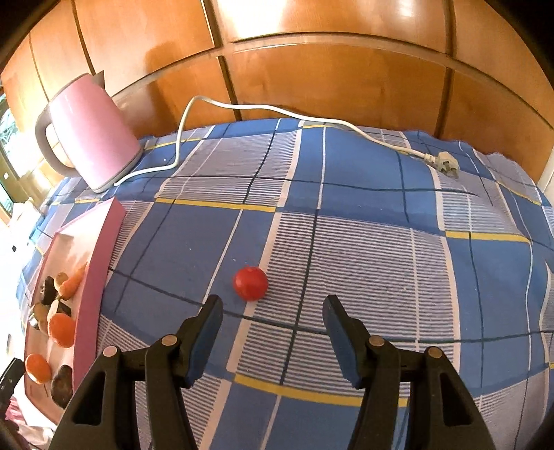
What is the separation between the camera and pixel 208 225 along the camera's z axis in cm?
20.9

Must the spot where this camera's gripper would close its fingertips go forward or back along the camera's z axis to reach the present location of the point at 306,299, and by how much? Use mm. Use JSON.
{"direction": "forward", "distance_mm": 23}

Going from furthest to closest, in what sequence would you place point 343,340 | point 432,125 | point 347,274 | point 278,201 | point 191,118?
point 191,118 > point 432,125 > point 278,201 > point 347,274 > point 343,340

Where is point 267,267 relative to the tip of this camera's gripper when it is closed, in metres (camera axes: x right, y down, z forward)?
(-0.005, -0.015, 0.044)

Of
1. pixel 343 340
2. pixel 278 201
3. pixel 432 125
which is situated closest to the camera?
pixel 343 340

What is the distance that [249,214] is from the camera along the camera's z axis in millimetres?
210

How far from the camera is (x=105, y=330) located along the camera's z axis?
14.8 cm

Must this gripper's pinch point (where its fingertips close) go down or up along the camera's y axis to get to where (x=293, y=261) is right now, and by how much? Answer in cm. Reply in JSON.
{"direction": "up", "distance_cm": 2.0}

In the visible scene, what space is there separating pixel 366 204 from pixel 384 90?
22.8 centimetres

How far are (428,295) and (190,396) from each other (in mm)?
197

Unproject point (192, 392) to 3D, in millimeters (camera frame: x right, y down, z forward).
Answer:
(-57, 109, 117)

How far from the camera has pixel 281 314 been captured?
0.488ft

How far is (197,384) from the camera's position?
0.12 m

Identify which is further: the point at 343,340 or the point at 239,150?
the point at 239,150

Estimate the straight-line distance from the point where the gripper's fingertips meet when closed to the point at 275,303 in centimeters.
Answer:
2.7

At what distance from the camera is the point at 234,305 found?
15.7 centimetres

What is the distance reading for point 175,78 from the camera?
0.972 feet

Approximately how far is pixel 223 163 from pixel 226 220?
10.4 centimetres

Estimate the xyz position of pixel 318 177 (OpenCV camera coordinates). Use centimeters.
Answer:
(5.2, -7.1, 22.6)

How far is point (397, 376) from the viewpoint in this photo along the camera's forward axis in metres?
0.05

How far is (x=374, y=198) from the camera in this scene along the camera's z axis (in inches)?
7.79

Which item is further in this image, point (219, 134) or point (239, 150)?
point (219, 134)

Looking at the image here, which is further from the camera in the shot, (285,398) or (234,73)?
(234,73)

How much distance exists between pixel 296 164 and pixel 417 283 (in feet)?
0.61

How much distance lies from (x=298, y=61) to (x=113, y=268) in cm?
39.0

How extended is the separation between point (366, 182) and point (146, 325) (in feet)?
0.85

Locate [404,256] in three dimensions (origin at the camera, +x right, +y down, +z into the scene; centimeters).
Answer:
(11.4, 1.3, 15.8)
